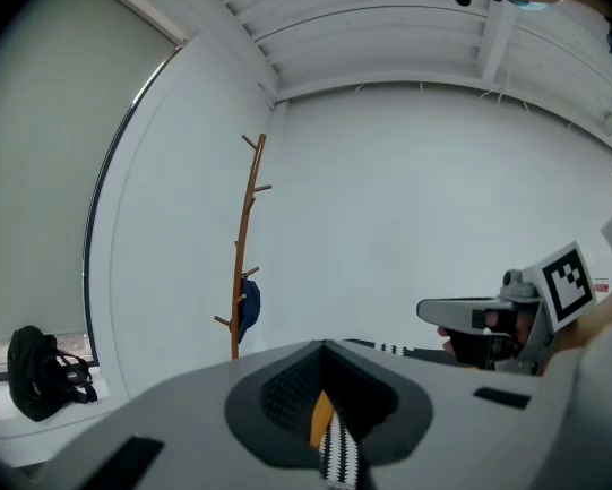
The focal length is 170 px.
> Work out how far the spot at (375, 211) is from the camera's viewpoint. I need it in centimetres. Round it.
109
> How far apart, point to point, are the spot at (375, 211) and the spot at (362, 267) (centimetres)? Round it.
39
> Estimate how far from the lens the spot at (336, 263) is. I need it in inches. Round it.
45
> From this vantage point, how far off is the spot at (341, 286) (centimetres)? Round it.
110
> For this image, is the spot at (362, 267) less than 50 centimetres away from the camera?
no
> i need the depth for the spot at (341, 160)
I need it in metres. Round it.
1.23
